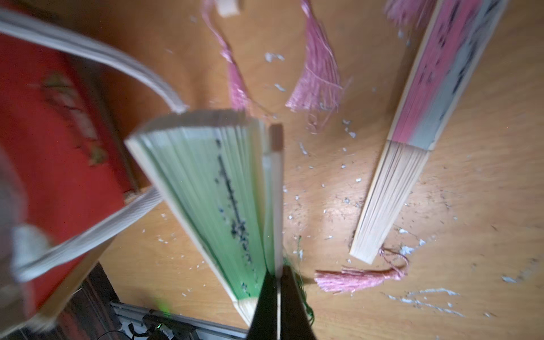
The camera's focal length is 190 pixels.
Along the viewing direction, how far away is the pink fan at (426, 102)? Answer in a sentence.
The pink fan at (426, 102) sits 122mm from the camera.
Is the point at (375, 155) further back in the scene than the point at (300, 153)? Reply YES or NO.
NO
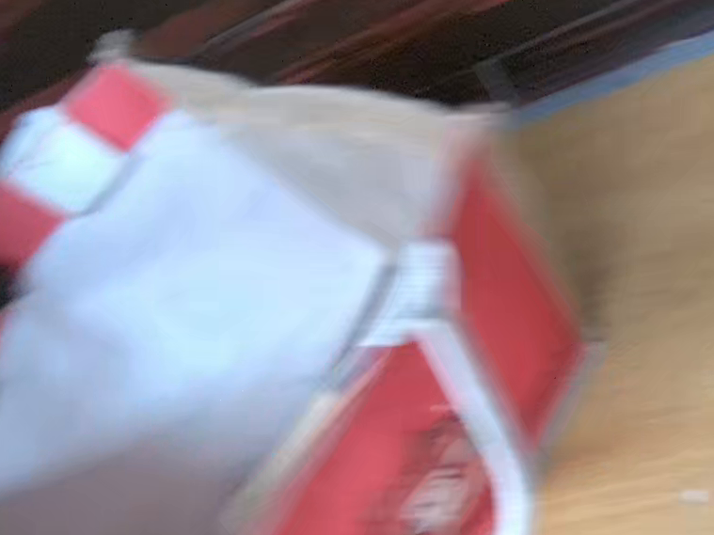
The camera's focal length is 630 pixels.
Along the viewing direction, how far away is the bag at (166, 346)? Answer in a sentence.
The bag at (166, 346) sits 362mm from the camera.
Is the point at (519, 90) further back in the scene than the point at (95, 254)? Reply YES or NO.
YES
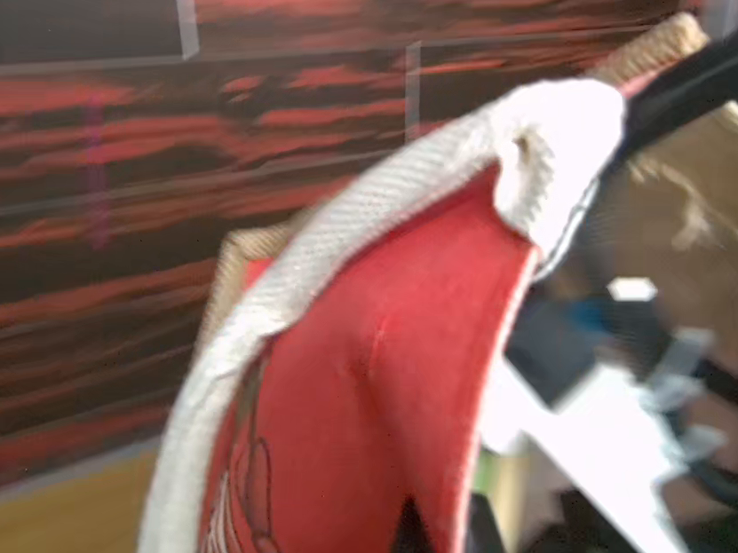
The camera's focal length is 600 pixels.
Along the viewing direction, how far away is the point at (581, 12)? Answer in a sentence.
The point at (581, 12) sits 670mm from the camera.
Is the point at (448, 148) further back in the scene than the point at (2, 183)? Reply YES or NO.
NO
